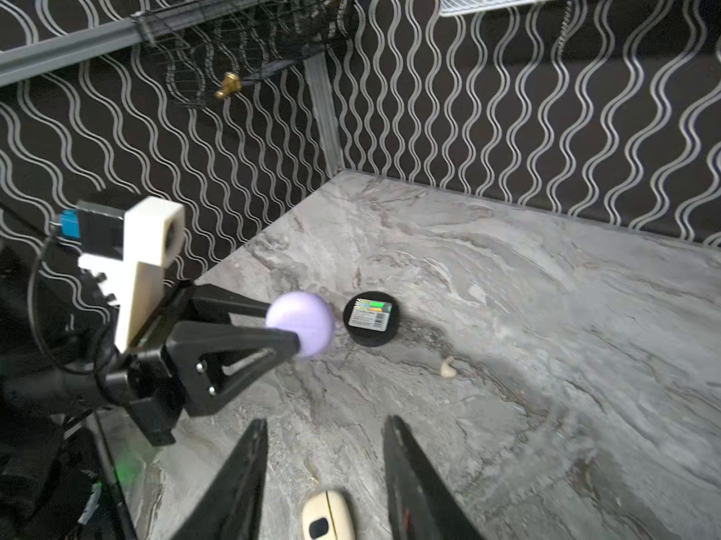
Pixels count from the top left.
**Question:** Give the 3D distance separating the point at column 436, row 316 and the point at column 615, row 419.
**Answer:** That's roughly 204 mm.

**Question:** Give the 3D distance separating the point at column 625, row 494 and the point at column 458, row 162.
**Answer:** That's roughly 545 mm.

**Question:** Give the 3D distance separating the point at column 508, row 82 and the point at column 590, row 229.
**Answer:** That's roughly 265 mm.

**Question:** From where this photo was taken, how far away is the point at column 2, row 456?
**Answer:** 191 mm from the camera.

